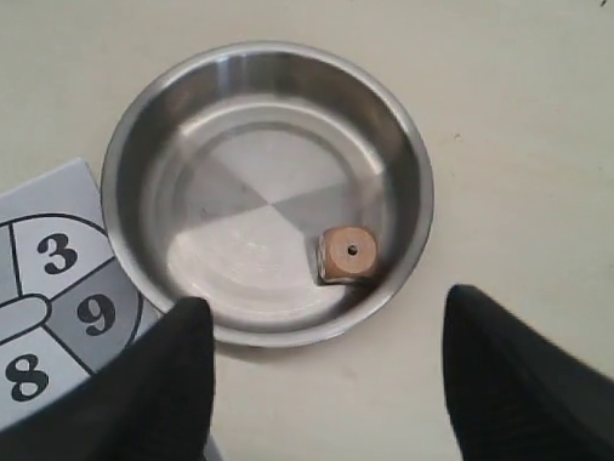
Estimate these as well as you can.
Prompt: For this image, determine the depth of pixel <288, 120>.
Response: Depth: 383 mm.

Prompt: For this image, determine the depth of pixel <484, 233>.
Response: Depth: 374 mm.

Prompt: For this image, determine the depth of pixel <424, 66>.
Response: Depth: 413 mm.

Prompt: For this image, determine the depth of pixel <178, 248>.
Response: Depth: 352 mm.

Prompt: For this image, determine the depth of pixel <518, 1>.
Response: Depth: 440 mm.

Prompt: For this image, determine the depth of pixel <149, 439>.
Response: Depth: 81 mm.

